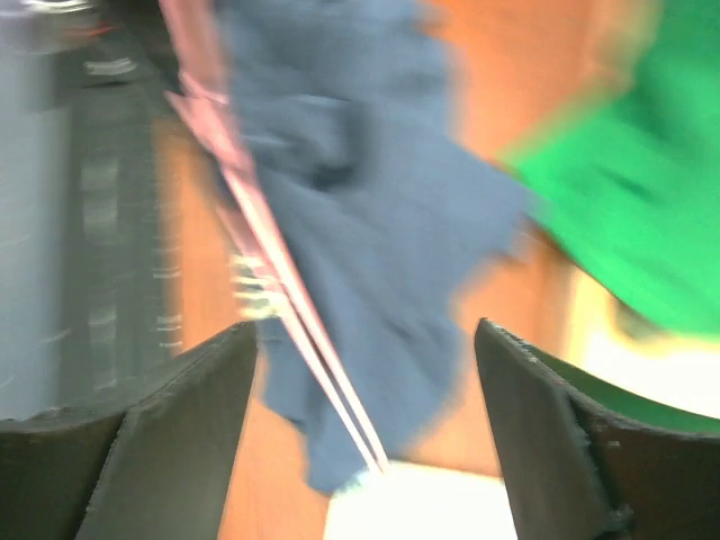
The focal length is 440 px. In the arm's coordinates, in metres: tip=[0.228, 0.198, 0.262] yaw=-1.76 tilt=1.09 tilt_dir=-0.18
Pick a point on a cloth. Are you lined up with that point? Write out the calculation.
Cloth: pixel (388, 213)
Going straight down, the gripper lands at: (372, 353)
Error right in the image ≈ 0.015 m
Error up in the image ≈ 0.129 m
Image right, in the arm's axes = (cos(yaw), sin(yaw)) = (cos(-1.76), sin(-1.76)) = (-0.188, -0.982)
Image up, in the arm's axes = (-sin(yaw), cos(yaw)) = (0.982, -0.188)
Move = error right · image right + error up · image up = 0.015 · (-0.188, -0.982) + 0.129 · (0.982, -0.188) = (0.124, -0.039) m
New position = tip + move = (0.228, 0.198) + (0.124, -0.039) = (0.352, 0.159) m
Distance to move = √(0.124² + (-0.039)²) = 0.130 m
Lined up (within 0.02 m)? 0.130 ≥ 0.02, so no
